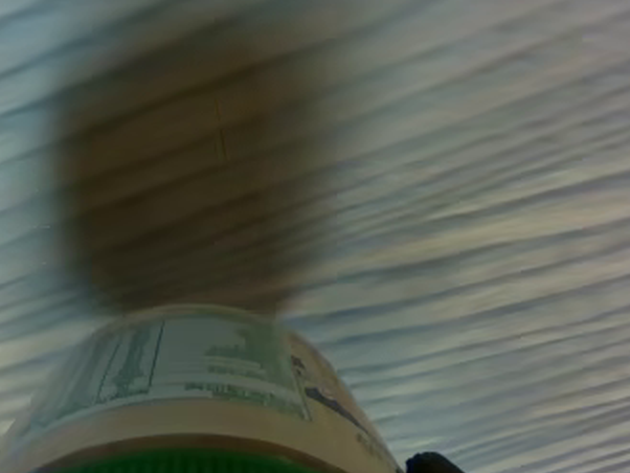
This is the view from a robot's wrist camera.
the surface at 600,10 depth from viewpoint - 0.144 m
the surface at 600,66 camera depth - 0.148 m
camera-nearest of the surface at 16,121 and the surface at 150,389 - the surface at 150,389
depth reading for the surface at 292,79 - 0.136 m
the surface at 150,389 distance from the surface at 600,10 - 0.125 m
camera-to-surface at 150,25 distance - 0.126 m
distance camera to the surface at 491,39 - 0.141 m
